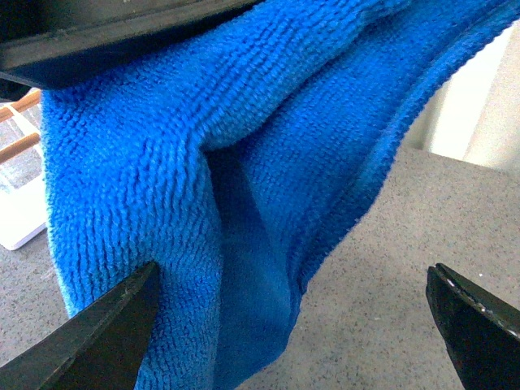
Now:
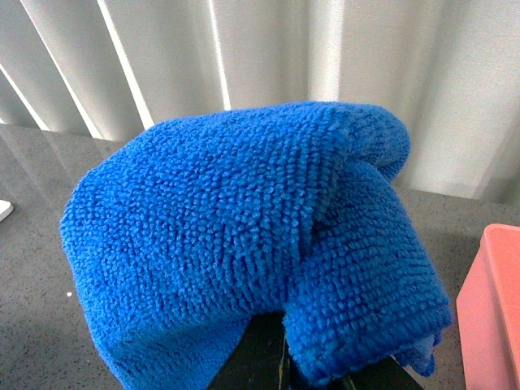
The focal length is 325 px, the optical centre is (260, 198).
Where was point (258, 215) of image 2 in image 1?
moved
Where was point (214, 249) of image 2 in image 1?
moved
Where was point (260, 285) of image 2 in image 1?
moved
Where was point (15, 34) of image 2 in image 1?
out of view
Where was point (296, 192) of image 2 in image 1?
moved
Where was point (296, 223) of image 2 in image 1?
moved
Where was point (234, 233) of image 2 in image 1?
moved
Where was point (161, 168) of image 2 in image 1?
moved
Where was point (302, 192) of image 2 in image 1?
moved
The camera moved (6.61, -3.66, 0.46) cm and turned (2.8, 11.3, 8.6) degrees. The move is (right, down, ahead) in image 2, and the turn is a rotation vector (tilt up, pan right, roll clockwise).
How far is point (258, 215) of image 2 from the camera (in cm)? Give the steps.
In image 1: it moved, so can't triangulate
Depth ≈ 6.8 cm
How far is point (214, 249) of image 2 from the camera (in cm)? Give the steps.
In image 1: it moved, so can't triangulate
Depth ≈ 7.0 cm
